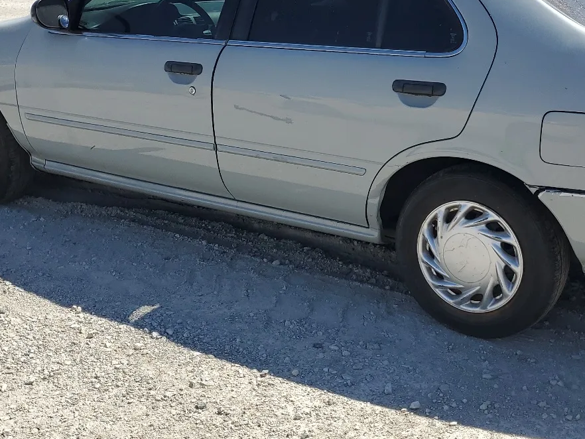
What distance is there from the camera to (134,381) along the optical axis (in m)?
3.30

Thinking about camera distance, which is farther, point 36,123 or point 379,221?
point 36,123

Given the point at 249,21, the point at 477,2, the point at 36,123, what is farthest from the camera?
the point at 36,123

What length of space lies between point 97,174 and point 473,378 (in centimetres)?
242

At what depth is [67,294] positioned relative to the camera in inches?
159

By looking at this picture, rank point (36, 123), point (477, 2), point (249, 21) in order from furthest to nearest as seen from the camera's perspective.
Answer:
point (36, 123) → point (249, 21) → point (477, 2)

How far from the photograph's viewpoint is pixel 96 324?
3749 mm

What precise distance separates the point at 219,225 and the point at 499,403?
2.16 metres

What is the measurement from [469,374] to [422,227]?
0.61 m

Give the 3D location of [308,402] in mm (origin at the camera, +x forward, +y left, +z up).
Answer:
(3107, -63, -662)

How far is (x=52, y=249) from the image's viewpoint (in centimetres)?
455

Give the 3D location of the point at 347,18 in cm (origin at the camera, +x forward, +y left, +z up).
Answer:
(351, -23, 86)

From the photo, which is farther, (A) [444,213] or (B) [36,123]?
(B) [36,123]

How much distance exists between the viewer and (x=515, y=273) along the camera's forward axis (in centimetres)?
325

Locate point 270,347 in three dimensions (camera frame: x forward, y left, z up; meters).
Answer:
(3.49, 0.08, -0.52)

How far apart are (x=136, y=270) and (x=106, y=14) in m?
1.34

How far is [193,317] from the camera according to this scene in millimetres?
3760

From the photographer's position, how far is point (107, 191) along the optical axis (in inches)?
214

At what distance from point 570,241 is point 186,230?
2297 millimetres

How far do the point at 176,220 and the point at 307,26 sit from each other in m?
1.65

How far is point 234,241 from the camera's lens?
451 centimetres

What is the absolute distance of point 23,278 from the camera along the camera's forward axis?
424 cm

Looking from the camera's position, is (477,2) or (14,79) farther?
(14,79)
